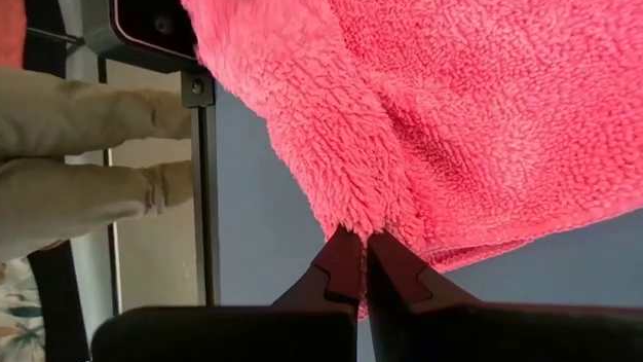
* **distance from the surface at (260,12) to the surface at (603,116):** 11.9 centimetres
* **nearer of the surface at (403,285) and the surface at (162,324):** The surface at (162,324)
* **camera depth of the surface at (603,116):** 10.4 centimetres
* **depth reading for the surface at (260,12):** 11.7 centimetres
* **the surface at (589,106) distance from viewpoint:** 10.6 centimetres
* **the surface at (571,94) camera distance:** 10.8 centimetres
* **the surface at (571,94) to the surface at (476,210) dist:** 4.9 centimetres
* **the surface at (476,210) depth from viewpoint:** 11.6 centimetres
